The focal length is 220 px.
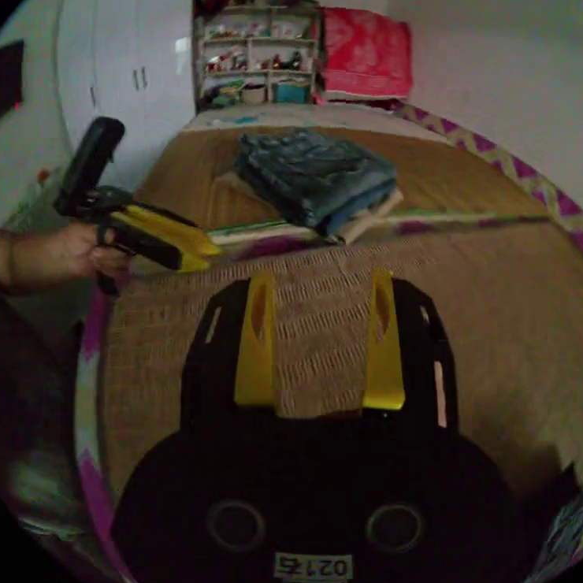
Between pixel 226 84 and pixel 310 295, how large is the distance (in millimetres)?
3161

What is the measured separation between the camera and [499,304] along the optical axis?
440 millimetres

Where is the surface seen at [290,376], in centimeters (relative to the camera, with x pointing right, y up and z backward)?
(-0.5, -14.8, -37.7)

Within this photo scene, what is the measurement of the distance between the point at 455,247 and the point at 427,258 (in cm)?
14.5

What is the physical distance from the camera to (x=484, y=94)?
3.297 ft

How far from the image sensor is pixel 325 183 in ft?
1.902

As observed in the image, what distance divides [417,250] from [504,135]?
1.943m

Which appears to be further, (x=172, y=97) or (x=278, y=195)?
(x=172, y=97)

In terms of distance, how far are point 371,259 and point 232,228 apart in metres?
0.381

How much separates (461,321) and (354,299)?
262mm

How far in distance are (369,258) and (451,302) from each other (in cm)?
23.8

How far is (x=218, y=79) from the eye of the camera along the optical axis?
2.012 m

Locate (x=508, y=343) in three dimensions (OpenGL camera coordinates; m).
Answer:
(0.517, -0.143, -0.373)

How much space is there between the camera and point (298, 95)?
2233mm

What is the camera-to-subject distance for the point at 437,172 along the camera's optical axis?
0.942 m

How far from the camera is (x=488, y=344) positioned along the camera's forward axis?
1.247 feet

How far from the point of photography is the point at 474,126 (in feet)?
4.196

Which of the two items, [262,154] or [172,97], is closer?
[262,154]

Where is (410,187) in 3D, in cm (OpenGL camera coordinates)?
(49.6, 43.2, -78.7)

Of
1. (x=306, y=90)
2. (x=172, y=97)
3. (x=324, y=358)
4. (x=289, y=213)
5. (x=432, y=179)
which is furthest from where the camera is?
(x=306, y=90)

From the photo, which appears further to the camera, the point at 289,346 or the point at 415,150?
the point at 415,150

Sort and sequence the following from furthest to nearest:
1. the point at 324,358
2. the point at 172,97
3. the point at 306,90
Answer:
1. the point at 306,90
2. the point at 172,97
3. the point at 324,358

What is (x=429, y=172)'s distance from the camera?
0.923 metres
